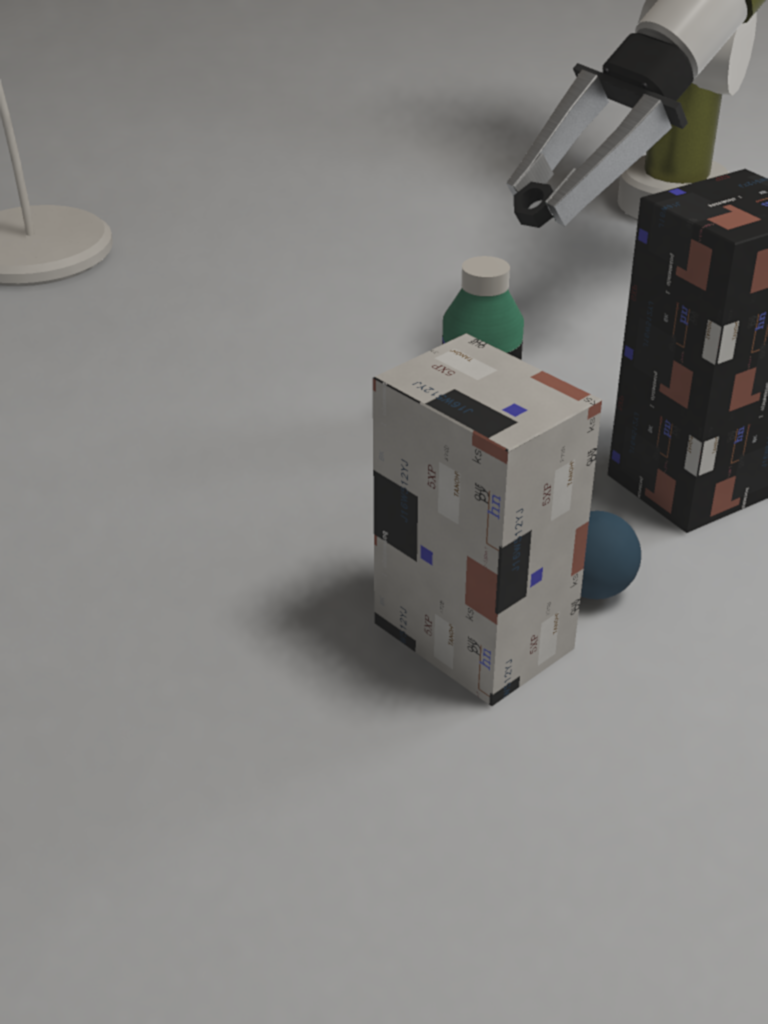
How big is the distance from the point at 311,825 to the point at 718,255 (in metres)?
0.363

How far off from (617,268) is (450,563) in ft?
1.720

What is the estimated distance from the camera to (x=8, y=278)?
1057mm

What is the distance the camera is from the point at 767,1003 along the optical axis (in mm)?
534

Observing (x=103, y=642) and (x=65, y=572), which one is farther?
(x=65, y=572)

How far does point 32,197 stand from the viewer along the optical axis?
121.5 cm

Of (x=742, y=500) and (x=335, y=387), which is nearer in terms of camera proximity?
(x=742, y=500)

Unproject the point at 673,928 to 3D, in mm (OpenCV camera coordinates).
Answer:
(125, 180, 563)

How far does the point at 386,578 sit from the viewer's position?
2.285 feet

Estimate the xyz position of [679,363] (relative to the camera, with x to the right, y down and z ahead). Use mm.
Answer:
(169, -85, 747)

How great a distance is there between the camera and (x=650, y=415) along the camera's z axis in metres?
0.785

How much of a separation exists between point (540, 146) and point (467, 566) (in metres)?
0.365

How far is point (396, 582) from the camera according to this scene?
691 millimetres

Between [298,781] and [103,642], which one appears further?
[103,642]

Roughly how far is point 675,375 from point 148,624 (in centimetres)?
33.2

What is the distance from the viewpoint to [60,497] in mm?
824

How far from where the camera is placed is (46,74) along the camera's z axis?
150.8 centimetres
